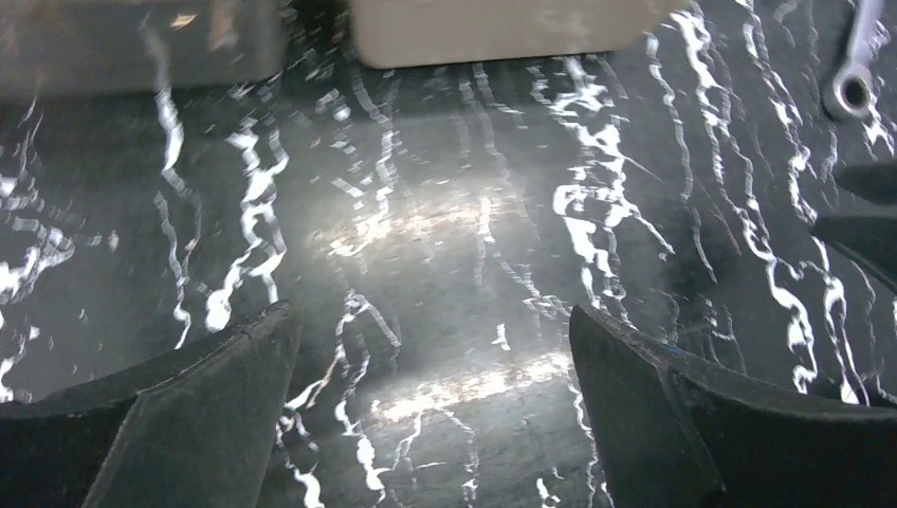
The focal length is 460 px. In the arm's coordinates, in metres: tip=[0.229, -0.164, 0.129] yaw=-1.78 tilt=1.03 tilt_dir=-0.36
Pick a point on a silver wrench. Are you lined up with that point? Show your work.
Silver wrench: pixel (848, 94)
Going straight down, the gripper lands at: (387, 316)
Error right in the picture ≈ 0.366 m
Error up in the picture ≈ 0.175 m
Picture right, in the arm's axes = (cos(yaw), sin(yaw)) = (cos(-1.78), sin(-1.78)) = (-0.208, -0.978)
Picture up, in the arm's axes = (-sin(yaw), cos(yaw)) = (0.978, -0.208)
Move = error right × picture right + error up × picture up = 0.366 × (-0.208, -0.978) + 0.175 × (0.978, -0.208) = (0.095, -0.394) m
Goal = tip + move = (0.229, -0.164) + (0.095, -0.394) = (0.324, -0.558) m
Distance to move = √(0.095² + (-0.394)²) = 0.405 m
Lined up (within 0.02 m)? 0.405 ≥ 0.02, so no
